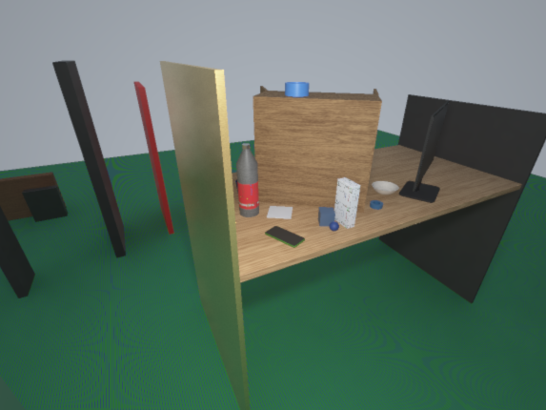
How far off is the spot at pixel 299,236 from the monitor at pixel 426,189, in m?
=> Approximately 0.83 m
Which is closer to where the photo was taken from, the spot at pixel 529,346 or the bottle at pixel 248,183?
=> The bottle at pixel 248,183
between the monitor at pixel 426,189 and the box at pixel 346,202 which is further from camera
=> The monitor
